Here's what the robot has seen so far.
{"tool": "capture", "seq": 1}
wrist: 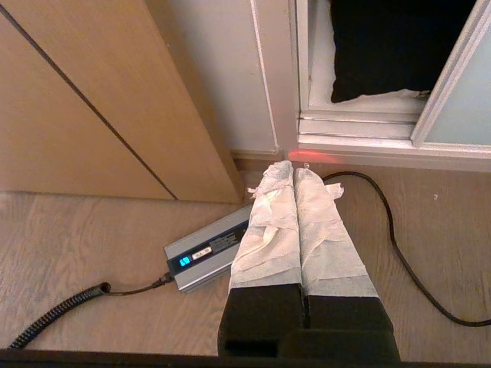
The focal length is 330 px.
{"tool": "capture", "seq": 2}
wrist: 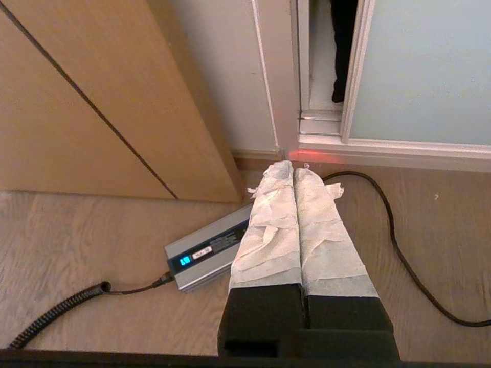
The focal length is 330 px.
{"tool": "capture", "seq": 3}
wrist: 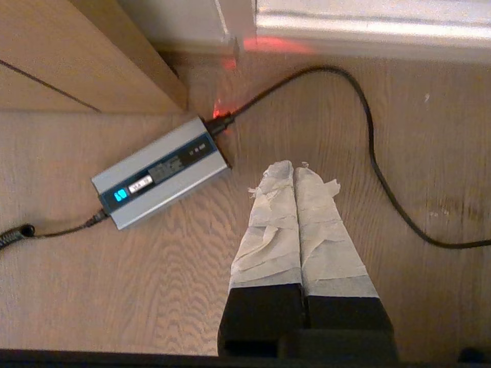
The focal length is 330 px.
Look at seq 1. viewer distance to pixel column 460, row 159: 29.3 in
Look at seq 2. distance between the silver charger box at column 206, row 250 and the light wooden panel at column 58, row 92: 16.2 in
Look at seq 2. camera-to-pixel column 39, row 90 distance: 19.3 in
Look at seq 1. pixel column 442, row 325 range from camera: 25.5 in
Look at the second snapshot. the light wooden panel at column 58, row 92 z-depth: 19.1 in
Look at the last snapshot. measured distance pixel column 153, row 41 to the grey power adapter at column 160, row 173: 8.9 in
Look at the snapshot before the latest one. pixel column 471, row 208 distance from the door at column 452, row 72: 13.9 in
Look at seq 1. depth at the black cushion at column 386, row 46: 30.2 in
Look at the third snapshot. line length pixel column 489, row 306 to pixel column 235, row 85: 24.7 in
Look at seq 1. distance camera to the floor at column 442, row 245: 28.1 in
